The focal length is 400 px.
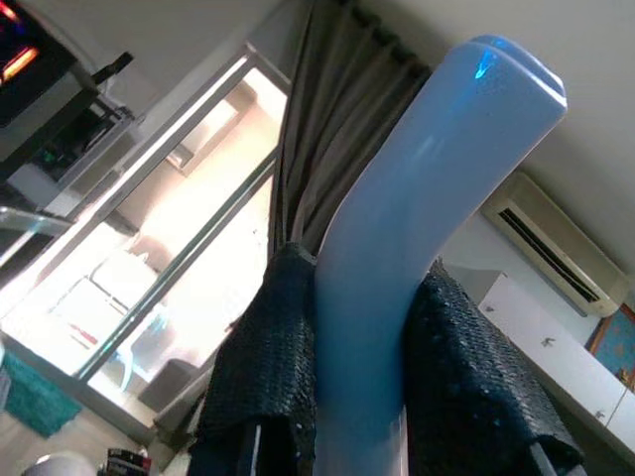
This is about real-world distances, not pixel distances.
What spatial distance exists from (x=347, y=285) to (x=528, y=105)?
45mm

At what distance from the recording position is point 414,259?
71mm

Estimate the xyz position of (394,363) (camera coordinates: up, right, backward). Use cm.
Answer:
(-2.5, 1.5, -7.8)

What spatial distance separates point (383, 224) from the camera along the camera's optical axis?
73mm

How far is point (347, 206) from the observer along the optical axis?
0.08 meters

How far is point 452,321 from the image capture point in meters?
0.07

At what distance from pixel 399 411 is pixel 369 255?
33mm

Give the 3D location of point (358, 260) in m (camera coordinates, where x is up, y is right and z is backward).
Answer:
(-0.005, 0.008, -0.075)

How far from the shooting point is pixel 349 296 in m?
0.08

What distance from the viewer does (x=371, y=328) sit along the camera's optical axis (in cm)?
7.7

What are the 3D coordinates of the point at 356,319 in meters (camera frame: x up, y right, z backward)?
(-0.016, 0.007, -0.077)

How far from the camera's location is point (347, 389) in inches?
3.07

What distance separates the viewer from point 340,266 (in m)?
0.07

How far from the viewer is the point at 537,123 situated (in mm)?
72

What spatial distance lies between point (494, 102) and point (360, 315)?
0.04 metres

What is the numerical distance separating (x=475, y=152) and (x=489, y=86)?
1.1cm
